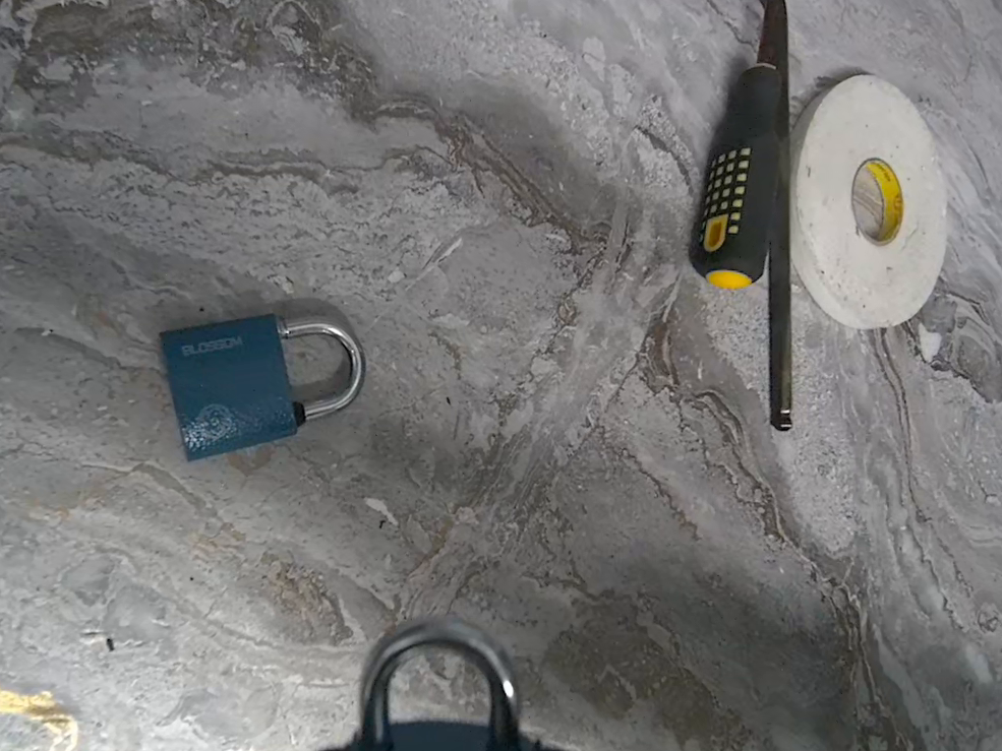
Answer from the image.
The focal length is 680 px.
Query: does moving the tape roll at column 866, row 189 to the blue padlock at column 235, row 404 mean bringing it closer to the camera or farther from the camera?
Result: closer
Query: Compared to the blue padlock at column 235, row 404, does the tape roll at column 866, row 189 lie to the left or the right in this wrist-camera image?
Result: right
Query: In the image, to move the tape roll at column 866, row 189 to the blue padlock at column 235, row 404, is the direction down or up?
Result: down
